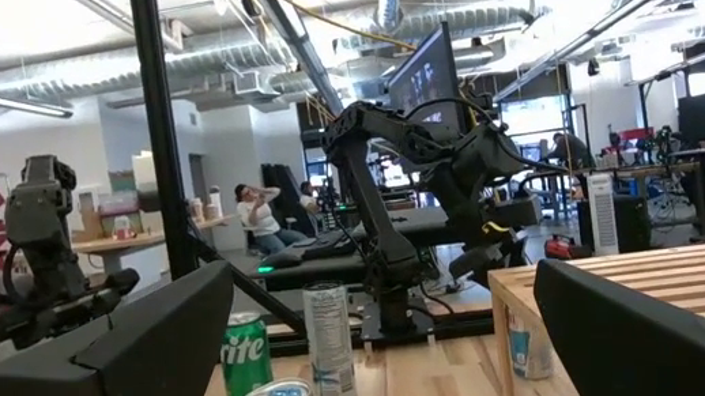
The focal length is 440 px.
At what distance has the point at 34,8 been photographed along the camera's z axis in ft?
12.424

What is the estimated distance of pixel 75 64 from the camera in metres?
4.583

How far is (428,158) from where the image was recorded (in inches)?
23.55

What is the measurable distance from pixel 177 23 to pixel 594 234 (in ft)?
14.069

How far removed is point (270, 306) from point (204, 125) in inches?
199.72

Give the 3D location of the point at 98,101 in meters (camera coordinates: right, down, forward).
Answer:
(-2.824, -1.075, 4.899)

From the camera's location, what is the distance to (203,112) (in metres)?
5.448

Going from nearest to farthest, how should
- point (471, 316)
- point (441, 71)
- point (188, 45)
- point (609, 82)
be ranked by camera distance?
point (471, 316), point (441, 71), point (188, 45), point (609, 82)

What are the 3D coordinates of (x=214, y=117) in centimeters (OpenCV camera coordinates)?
(-169.2, -98.3, 543.4)

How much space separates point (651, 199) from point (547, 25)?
6.865ft

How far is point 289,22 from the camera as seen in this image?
3.900m

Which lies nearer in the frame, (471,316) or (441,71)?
(471,316)

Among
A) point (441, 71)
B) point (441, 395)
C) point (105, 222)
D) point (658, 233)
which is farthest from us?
point (658, 233)

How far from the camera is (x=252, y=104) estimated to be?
5.418 metres

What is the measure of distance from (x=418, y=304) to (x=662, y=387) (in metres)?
0.825

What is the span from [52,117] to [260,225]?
3056 millimetres

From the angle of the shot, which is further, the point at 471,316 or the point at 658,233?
the point at 658,233

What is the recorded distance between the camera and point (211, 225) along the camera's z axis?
3323 millimetres

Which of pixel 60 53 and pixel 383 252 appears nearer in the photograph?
pixel 383 252

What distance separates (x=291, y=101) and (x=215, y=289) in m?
5.480

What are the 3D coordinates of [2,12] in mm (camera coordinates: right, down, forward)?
(-3000, -1585, 3752)

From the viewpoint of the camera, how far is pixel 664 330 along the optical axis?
2.75 inches

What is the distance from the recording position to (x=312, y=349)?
57.7 cm
